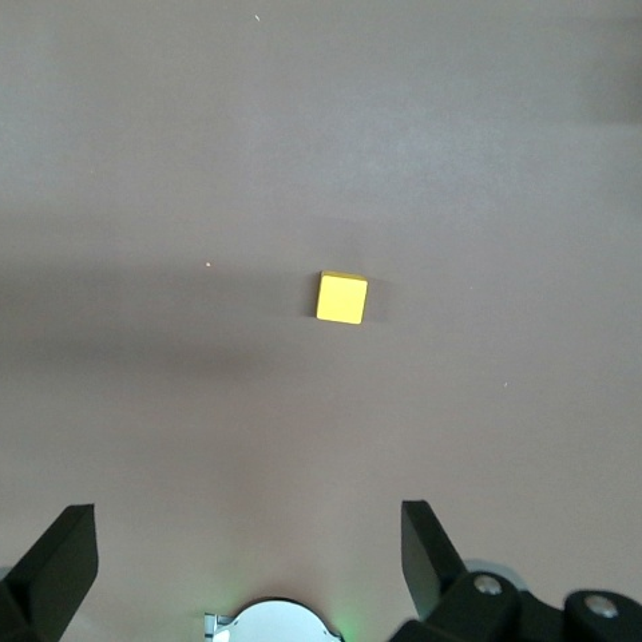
Question: Estimate the straight-line distance from the gripper tips to the yellow block. In centimetres, please. No need to be exact.
Answer: Around 42 cm to the yellow block.

